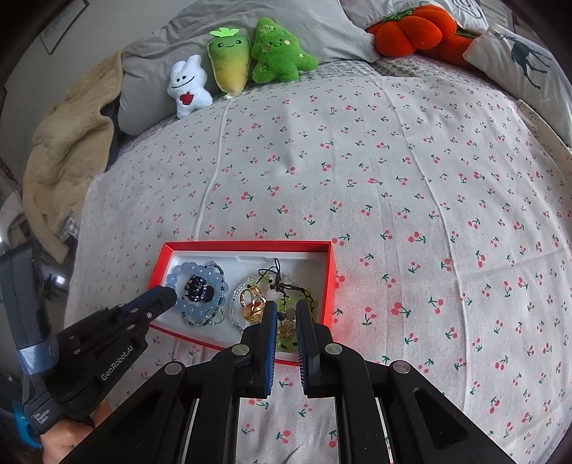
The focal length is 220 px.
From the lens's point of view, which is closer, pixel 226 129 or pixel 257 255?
pixel 257 255

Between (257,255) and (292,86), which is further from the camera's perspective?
(292,86)

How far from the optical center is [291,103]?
0.30m

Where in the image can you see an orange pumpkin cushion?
(410, 30)

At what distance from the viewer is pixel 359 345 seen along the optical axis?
0.17 m

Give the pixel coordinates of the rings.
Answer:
(252, 306)

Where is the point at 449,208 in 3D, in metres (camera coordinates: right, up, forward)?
(0.179, 0.047, 0.192)

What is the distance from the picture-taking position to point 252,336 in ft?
0.29

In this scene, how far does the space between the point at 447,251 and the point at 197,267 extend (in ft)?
0.81

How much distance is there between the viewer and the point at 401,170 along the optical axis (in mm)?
235

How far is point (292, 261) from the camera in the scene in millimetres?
179

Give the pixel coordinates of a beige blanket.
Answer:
(64,157)

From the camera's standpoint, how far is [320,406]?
0.15 metres

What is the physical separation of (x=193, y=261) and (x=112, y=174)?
0.48 m

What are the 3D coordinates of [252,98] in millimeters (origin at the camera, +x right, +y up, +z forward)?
(-66, 291, 343)

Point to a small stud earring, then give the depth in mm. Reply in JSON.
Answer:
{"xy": [287, 314], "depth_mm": 163}

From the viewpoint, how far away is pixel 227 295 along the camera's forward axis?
0.19 meters

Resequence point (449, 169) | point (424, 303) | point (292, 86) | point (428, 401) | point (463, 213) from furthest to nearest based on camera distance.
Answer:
point (292, 86), point (449, 169), point (463, 213), point (424, 303), point (428, 401)

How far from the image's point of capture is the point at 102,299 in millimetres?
278

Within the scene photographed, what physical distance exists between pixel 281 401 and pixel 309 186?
0.22m

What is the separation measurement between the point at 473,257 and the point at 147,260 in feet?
1.34
